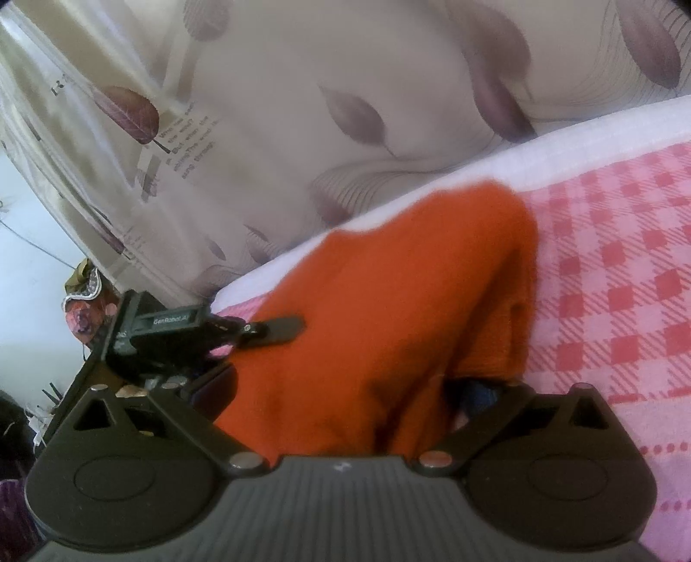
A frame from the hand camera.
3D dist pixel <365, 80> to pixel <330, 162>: 12 cm
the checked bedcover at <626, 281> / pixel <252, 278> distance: 63 cm
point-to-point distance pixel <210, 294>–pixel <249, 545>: 88 cm
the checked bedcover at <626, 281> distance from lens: 11 cm
